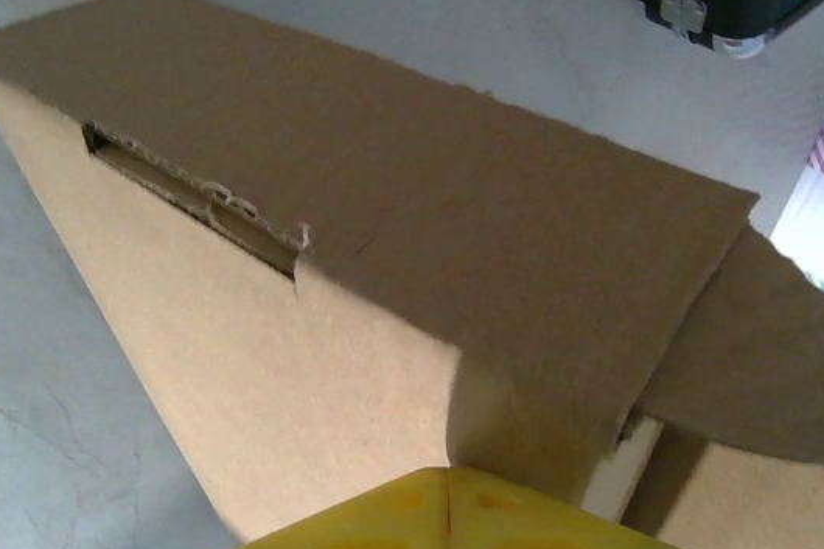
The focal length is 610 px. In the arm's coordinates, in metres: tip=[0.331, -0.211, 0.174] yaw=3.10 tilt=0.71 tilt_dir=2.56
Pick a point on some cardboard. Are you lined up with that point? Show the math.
Cardboard: pixel (403, 269)
Going straight down, the gripper lands at: (395, 430)
Offset right in the picture: about 0.009 m
Offset up in the picture: about 0.026 m
Picture right, in the arm's axes = (cos(yaw), sin(yaw)) = (cos(3.10), sin(3.10)) = (-0.999, 0.042)
Picture up, in the arm's axes = (-sin(yaw), cos(yaw)) = (-0.042, -0.999)
Move = offset right * picture right + offset up * picture up = 0.009 * (-0.999, 0.042) + 0.026 * (-0.042, -0.999) = (-0.010, -0.026) m
New position = tip + move = (0.331, -0.211) + (-0.010, -0.026) = (0.321, -0.237) m
Distance to move = sqrt((-0.010)^2 + (-0.026)^2) = 0.028 m
Lined up (within 0.02 m)? 0.028 >= 0.02, so no
